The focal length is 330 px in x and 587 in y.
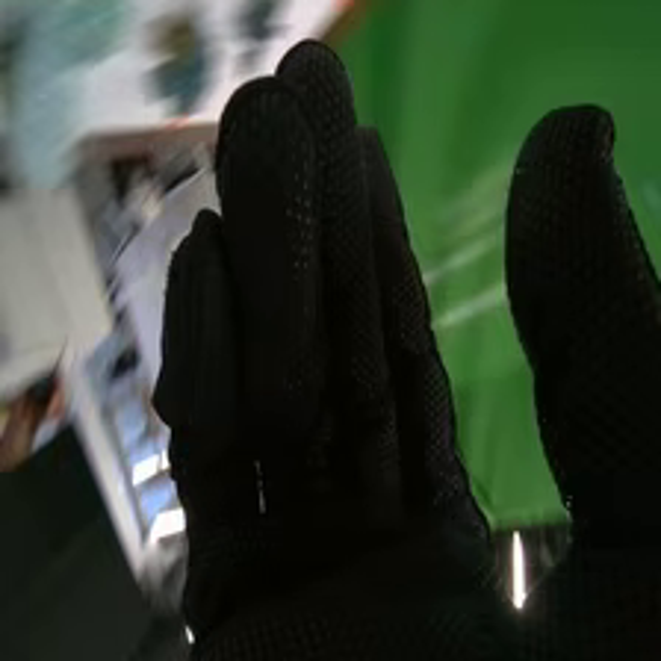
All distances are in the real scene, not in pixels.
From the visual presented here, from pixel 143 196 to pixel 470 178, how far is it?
1.636 metres

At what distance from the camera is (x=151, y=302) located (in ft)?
9.817

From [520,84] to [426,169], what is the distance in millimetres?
316

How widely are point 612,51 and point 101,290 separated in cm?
249.4

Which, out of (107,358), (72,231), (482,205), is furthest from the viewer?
(107,358)

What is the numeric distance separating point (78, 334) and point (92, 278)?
20.4 centimetres

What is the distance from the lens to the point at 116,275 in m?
3.059

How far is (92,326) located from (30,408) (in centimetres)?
143.9

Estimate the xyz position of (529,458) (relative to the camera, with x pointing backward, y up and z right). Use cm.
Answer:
(-119.8, -26.6, 70.9)

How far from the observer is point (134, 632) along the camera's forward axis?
0.820 metres

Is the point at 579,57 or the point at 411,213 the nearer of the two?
the point at 579,57

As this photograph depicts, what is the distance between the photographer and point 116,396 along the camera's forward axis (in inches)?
171.12

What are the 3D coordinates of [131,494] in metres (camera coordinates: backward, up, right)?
(-4.580, -1.294, -2.802)

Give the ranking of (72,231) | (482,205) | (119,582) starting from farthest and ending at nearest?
(72,231) > (482,205) > (119,582)

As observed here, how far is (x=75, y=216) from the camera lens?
1.949 metres

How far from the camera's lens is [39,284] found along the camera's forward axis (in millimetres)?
1818

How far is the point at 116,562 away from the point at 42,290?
1.537m

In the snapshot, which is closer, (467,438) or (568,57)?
(568,57)

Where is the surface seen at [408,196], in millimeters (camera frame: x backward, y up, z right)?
(-1225, 273, 275)

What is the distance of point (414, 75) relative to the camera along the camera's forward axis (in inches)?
45.22

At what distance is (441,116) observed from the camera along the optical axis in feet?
3.727

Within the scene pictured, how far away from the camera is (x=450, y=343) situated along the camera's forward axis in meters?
1.260

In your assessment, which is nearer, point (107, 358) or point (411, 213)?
point (411, 213)
